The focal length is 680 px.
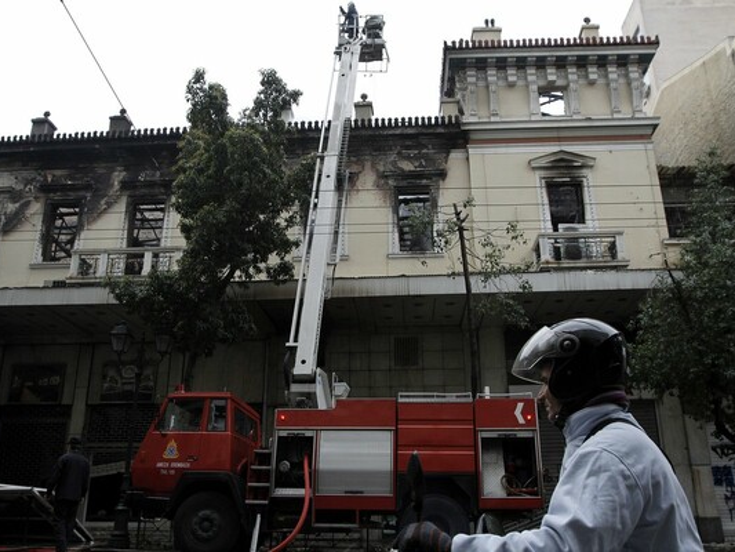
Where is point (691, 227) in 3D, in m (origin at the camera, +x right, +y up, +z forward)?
(6.76, 1.02, 14.41)

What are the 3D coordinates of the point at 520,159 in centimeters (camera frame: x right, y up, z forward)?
(396, 302, 1781)

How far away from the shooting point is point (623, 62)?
60.8ft

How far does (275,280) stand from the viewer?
14.8 metres

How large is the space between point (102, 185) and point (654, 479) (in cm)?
1901

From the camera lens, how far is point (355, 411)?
35.0 ft

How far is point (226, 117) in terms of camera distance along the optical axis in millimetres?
14313

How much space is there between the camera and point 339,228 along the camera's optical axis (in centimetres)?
1652

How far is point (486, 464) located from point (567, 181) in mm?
9691

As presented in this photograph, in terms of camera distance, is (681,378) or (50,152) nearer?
(681,378)

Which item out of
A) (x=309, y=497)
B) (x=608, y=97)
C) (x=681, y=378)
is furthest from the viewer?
(x=608, y=97)

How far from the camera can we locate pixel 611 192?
17372 mm

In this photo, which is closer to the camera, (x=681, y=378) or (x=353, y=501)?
(x=353, y=501)

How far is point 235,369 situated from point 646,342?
9640 millimetres

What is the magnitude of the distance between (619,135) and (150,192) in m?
12.5

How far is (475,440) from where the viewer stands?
10.3 metres

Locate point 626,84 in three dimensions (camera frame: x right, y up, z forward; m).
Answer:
(6.93, 5.11, 18.43)

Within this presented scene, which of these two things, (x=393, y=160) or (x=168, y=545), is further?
(x=393, y=160)

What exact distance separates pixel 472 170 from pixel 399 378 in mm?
5654

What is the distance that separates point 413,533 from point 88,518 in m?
16.5

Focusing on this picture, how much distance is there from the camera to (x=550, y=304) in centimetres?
1606

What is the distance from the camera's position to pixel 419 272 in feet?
55.7

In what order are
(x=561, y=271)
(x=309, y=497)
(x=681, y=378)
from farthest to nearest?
(x=561, y=271) → (x=681, y=378) → (x=309, y=497)
